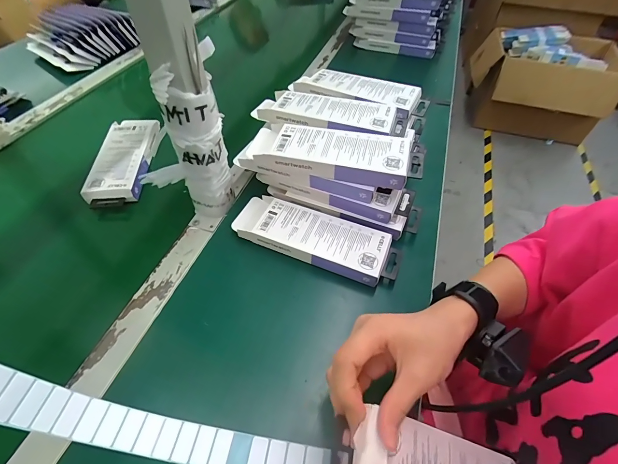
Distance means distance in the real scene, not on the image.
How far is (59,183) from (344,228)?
631mm

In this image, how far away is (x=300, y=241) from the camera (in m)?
0.41

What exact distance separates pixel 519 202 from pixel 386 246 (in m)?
1.42

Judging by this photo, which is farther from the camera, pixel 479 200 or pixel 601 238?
pixel 479 200

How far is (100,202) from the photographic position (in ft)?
1.54

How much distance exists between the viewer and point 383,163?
38.5 cm

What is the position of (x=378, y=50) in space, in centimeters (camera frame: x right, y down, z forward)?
(18.3, -48.1, 83.8)

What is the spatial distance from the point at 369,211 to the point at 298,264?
4.62 inches

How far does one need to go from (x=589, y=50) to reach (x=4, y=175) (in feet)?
7.74

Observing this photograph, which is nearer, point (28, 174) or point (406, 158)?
point (406, 158)

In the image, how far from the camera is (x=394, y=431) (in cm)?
22.3

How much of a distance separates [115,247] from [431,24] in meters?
0.98

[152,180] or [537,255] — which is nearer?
[537,255]

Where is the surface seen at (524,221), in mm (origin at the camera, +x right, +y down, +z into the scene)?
(976, -49, 1437)

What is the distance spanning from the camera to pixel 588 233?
27.3 cm

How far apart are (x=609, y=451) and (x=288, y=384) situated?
24.8cm

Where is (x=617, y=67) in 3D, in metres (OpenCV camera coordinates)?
(1.383, -0.735, 1.420)

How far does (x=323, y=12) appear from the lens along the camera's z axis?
1.30 meters

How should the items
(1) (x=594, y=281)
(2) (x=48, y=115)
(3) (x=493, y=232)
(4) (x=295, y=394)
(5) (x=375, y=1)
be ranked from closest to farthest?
(1) (x=594, y=281), (4) (x=295, y=394), (2) (x=48, y=115), (5) (x=375, y=1), (3) (x=493, y=232)

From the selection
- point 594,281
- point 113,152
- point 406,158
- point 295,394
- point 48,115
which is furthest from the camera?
point 48,115

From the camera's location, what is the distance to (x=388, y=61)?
852 millimetres

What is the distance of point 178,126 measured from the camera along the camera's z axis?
1.131 ft

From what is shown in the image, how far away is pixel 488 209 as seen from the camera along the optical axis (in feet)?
4.90
